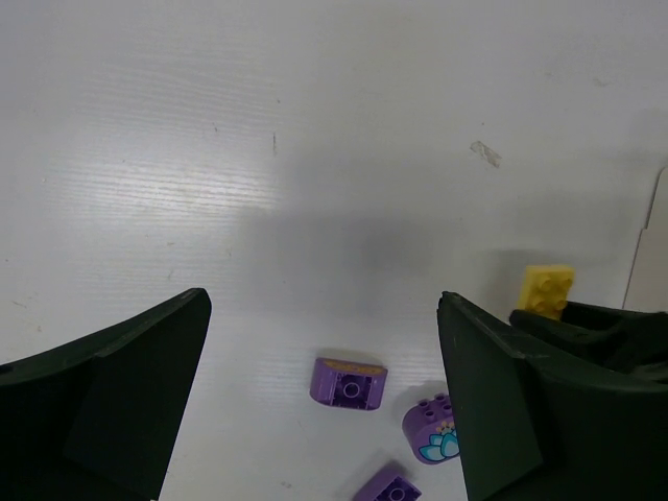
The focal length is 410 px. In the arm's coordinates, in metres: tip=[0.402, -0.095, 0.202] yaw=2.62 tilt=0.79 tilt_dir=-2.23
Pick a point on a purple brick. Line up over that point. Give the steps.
Purple brick: at (350, 382)
Where the gripper would land: (295, 251)
Error right in the image ≈ 0.043 m
Error up in the image ≈ -0.107 m
Image right, in the arm's axes = (cos(yaw), sin(yaw)) = (cos(2.62), sin(2.62)) = (-0.867, 0.498)
Image up, in the arm's axes = (-sin(yaw), cos(yaw)) = (-0.498, -0.867)
Move = error right * image right + error up * image up = 0.043 * (-0.867, 0.498) + (-0.107) * (-0.498, -0.867) = (0.016, 0.114) m
Goal = tip + move = (0.402, -0.095) + (0.016, 0.114) = (0.418, 0.019) m
Distance to move = sqrt(0.016^2 + 0.114^2) = 0.115 m
Already lined up (within 0.02 m)? 0.115 >= 0.02, so no
